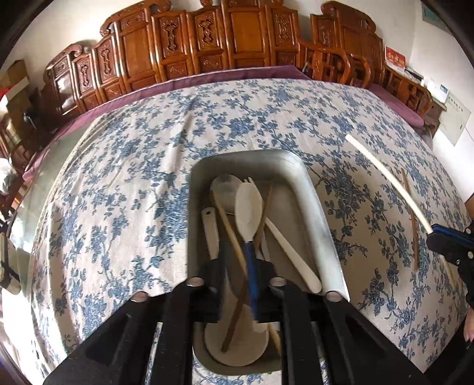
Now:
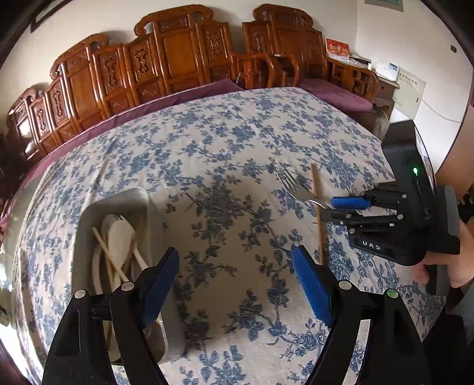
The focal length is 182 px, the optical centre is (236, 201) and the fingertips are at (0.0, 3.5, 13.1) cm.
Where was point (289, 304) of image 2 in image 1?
[399, 283]
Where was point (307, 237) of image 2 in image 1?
[406, 229]
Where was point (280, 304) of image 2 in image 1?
[394, 283]
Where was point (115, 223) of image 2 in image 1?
[242, 185]
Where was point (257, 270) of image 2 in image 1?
[380, 252]
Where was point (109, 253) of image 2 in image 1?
[235, 220]
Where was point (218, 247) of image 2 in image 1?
[351, 227]
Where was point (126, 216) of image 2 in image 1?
[253, 179]
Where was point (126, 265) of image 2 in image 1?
[258, 237]
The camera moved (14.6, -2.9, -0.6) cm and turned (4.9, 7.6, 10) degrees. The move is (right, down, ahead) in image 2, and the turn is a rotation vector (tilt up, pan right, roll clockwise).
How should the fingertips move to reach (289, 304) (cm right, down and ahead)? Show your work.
Same point in image 1: (399, 283)
Lens distortion: too large to triangulate
Estimated depth: about 16.8 cm
Right of the camera: about 5.7 cm
Down from the camera: about 11.1 cm
Offset = (right, down, depth) - fingertips = (5.7, 11.1, 16.8) - (0.0, 3.5, 13.1) = (5.7, 7.6, 3.7) cm
Between the fingers? no
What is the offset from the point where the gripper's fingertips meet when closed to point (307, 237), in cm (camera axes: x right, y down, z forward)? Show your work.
Same point in image 1: (406, 229)
Lens distortion: too large to triangulate
Estimated depth: about 21.7 cm
Right of the camera: about 9.0 cm
Down from the camera: about 4.5 cm
Offset = (right, down, depth) - fingertips = (9.0, 4.5, 21.7) - (0.0, 3.5, 13.1) = (9.0, 1.0, 8.6) cm
Between the fingers? no
